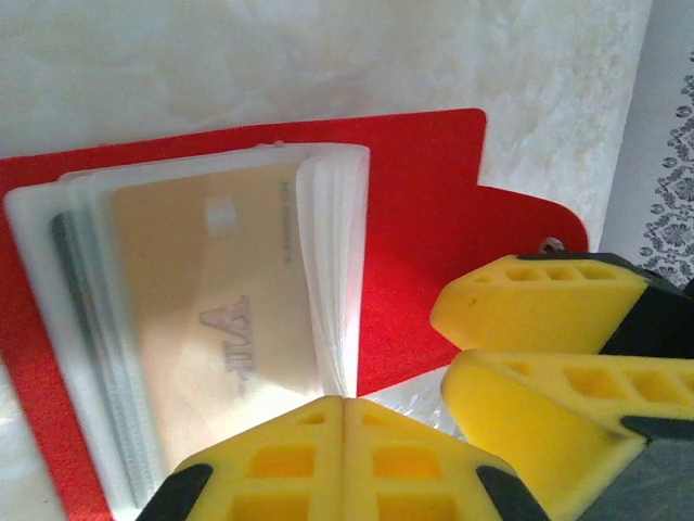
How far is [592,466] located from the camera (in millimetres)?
80

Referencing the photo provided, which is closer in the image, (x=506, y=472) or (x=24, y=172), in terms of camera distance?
(x=506, y=472)

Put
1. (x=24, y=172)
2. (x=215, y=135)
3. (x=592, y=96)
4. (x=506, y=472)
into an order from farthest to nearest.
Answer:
(x=592, y=96) → (x=215, y=135) → (x=24, y=172) → (x=506, y=472)

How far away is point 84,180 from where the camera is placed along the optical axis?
0.304ft

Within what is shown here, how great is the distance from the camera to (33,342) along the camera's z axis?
9.5 cm

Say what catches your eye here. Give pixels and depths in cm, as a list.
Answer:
- card holder [418, 206]: 17.9 cm

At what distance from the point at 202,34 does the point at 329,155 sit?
0.164 ft

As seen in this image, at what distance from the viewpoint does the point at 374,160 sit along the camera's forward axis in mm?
159

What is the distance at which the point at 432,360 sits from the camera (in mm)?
214

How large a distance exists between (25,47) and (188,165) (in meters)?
0.04

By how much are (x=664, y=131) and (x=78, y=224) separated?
0.63 m

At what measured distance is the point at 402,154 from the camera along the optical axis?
0.553 ft

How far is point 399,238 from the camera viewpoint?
0.18 metres

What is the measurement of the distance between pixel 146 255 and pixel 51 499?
6.8 cm

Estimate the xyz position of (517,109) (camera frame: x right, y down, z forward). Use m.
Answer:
(0.108, -0.094, 0.258)

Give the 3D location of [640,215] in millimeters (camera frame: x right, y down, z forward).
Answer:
(392, -64, 551)

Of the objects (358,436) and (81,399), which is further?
(81,399)

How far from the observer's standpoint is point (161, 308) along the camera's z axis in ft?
0.37
